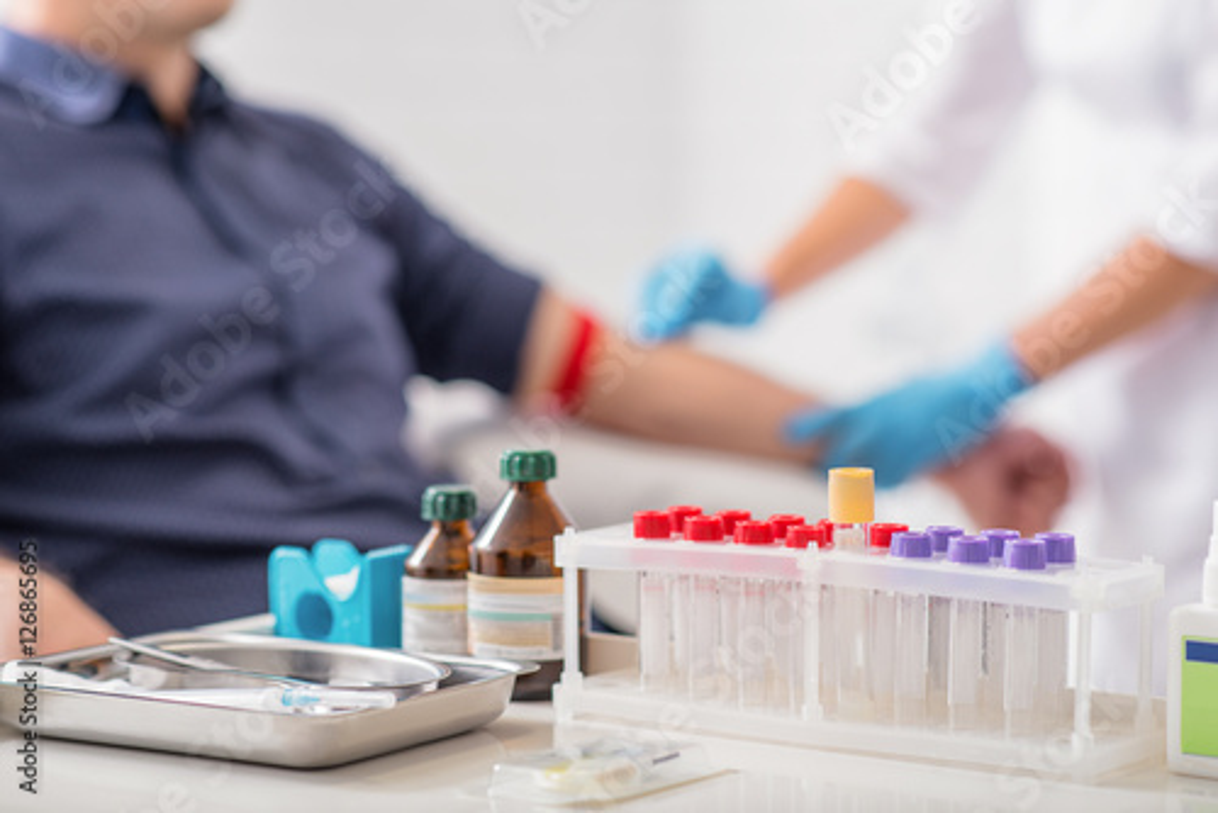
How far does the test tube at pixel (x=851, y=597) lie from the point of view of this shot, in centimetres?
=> 98.0 centimetres
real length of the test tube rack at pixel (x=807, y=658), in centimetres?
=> 23.3 centimetres
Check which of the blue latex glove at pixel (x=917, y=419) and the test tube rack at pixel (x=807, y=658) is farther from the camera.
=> The blue latex glove
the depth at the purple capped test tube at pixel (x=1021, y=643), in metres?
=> 0.955 metres
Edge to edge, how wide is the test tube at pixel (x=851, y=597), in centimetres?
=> 1.5 centimetres
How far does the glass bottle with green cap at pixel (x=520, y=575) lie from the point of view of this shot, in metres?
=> 1.082 metres
